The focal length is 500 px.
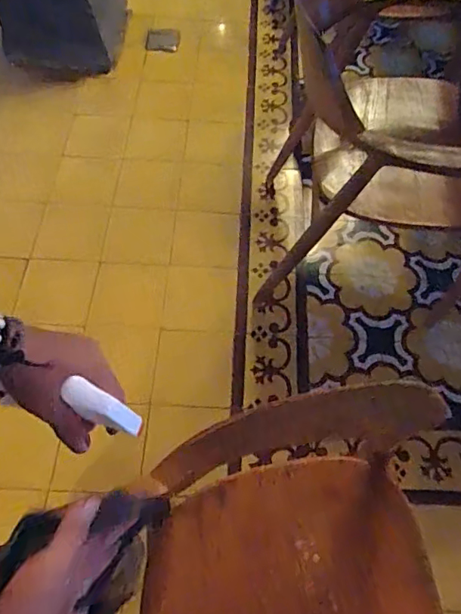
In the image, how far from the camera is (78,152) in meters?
1.635

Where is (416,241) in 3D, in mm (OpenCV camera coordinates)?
(586, -210, 1521)

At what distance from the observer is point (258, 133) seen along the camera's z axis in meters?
1.737

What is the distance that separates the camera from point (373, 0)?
1.116 m

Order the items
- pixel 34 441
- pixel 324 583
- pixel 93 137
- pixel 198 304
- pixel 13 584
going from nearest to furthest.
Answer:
pixel 13 584 → pixel 324 583 → pixel 34 441 → pixel 198 304 → pixel 93 137

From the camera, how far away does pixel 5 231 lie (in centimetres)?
172.5

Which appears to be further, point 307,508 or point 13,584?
point 307,508

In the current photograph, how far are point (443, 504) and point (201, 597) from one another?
0.686 metres

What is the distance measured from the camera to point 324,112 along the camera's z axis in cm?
135.2

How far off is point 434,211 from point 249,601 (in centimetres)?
85.7

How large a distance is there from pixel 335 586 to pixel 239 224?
1.047 meters

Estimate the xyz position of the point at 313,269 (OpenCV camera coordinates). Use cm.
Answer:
(24.9, -11.8, 147.6)

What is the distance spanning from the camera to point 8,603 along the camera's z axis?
0.388 m

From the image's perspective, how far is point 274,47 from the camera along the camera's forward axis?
2004 millimetres

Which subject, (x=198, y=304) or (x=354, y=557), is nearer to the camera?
(x=354, y=557)

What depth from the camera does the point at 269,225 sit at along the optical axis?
1.561 meters

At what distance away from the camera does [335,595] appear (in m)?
0.754

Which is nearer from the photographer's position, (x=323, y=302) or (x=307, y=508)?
(x=307, y=508)

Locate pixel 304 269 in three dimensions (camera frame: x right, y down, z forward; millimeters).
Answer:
(224, -118, 1478)

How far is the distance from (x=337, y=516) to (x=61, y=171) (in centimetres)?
133.5

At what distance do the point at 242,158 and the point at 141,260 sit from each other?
20.62 inches

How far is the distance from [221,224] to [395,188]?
644 millimetres

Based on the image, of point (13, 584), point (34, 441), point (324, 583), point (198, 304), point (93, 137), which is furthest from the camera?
point (93, 137)
